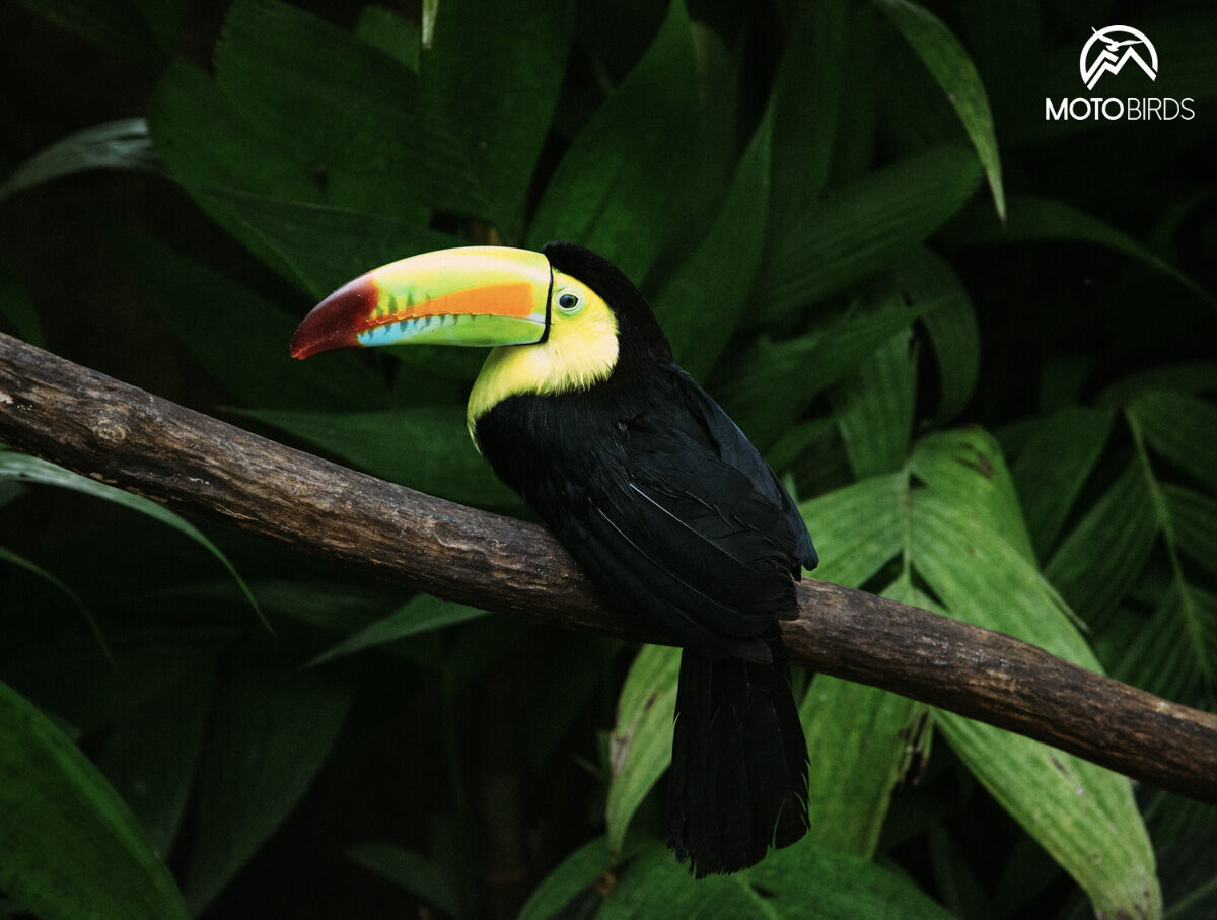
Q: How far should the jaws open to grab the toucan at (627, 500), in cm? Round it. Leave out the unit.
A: 12
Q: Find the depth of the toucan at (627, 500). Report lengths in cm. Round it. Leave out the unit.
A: 93
